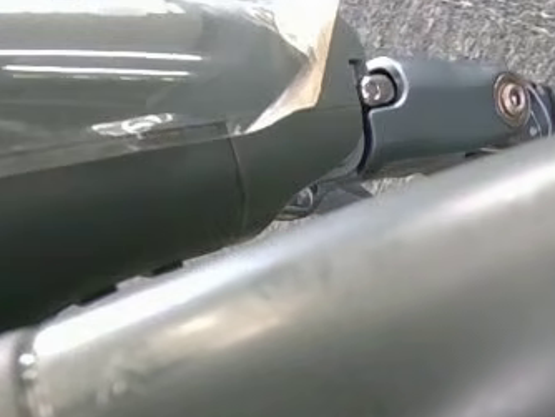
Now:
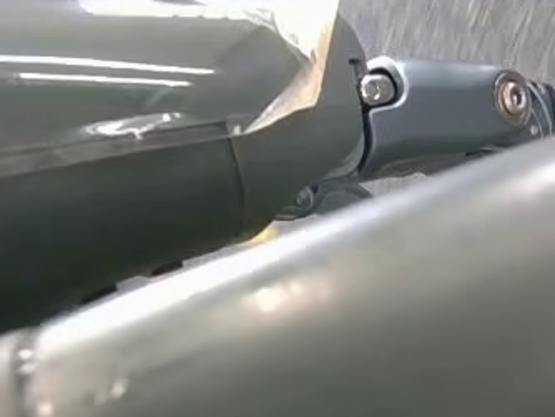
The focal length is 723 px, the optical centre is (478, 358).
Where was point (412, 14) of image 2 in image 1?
out of view
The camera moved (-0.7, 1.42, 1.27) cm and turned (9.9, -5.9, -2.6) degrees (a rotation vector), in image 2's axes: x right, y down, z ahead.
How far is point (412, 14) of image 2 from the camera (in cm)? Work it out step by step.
In image 1: out of view, so can't triangulate
Estimated depth ≈ 68.2 cm
